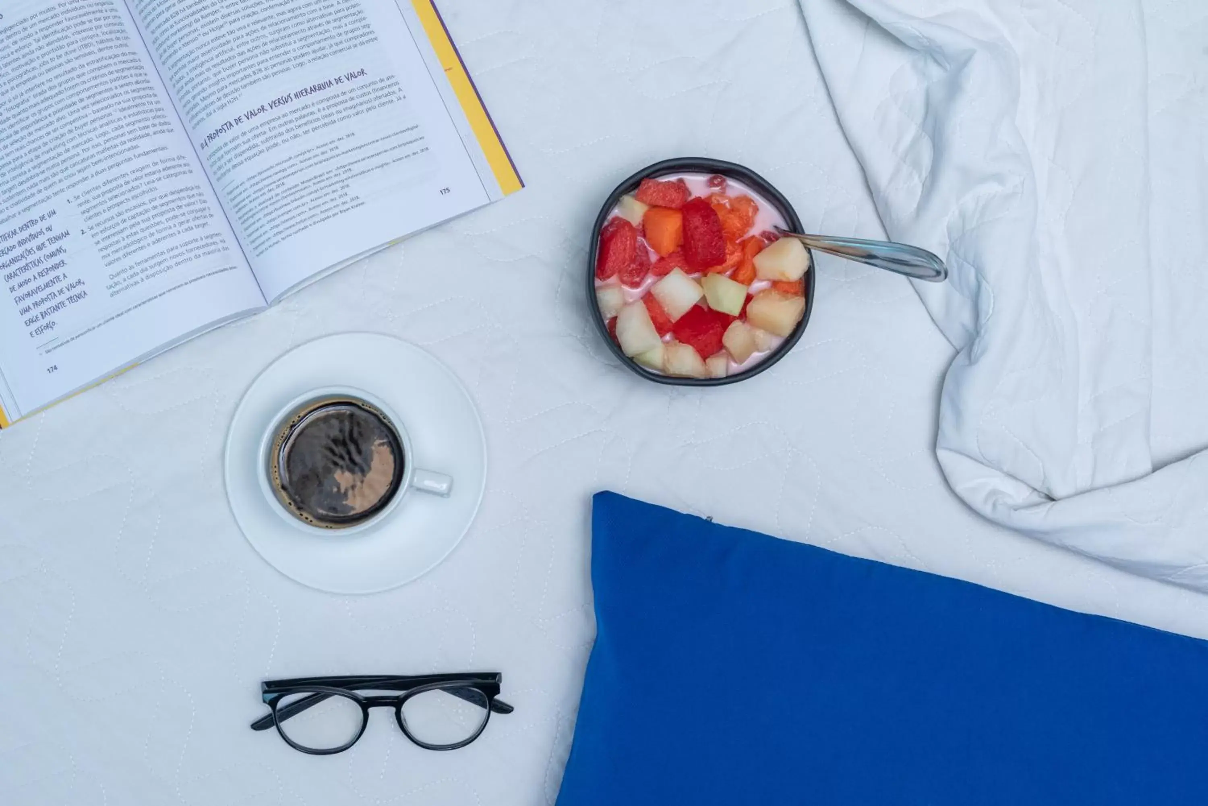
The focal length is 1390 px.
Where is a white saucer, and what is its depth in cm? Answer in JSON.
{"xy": [431, 447], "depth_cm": 76.3}
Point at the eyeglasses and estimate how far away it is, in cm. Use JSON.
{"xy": [413, 708], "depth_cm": 76.7}
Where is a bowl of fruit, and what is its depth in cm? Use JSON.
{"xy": [698, 273], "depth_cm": 74.6}
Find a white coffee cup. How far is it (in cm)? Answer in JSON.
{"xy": [391, 421], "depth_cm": 74.7}
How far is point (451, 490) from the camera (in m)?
0.757
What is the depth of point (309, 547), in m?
0.753
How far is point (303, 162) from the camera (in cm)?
75.5
